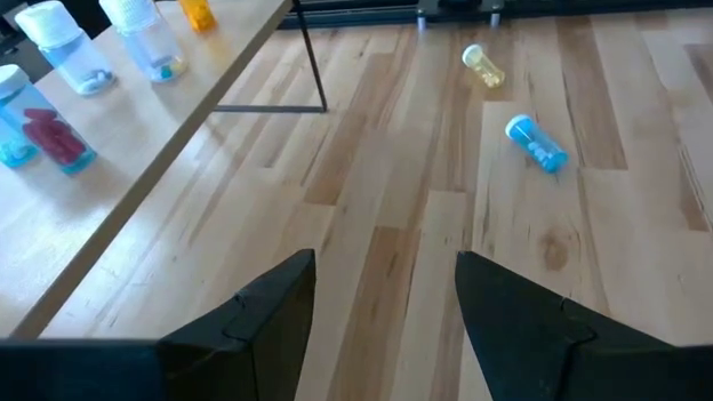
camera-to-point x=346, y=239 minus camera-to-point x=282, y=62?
-24.4 cm

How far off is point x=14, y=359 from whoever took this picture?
3.4 cm

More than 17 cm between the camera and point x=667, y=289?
Yes

